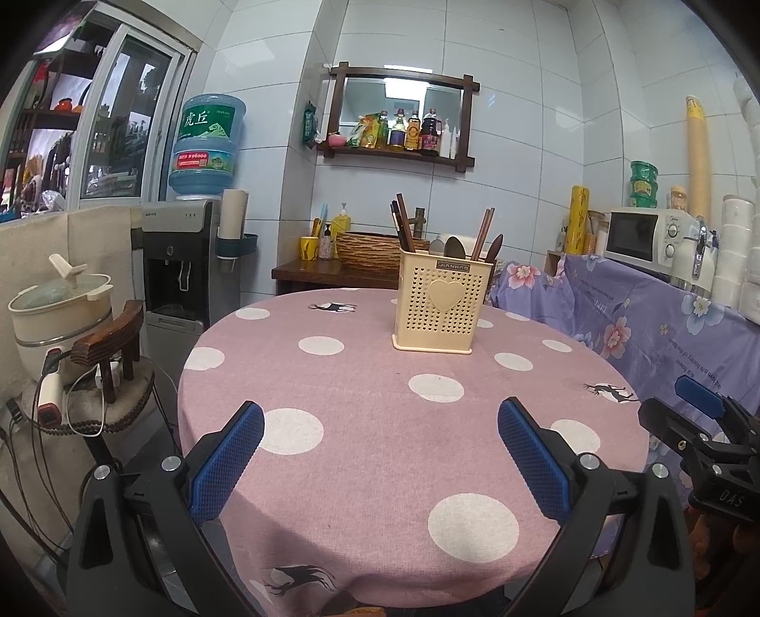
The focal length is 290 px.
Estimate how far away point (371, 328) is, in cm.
54.1
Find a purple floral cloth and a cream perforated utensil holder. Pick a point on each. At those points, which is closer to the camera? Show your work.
Purple floral cloth: pixel (603, 313), depth ≈ 87.4 cm
Cream perforated utensil holder: pixel (441, 292), depth ≈ 43.3 cm
Depths: 43.3 < 87.4
Closer to the camera: cream perforated utensil holder
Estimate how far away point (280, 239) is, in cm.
107.0
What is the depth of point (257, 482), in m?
0.18
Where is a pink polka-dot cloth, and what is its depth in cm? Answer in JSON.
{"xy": [381, 487], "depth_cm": 20.3}
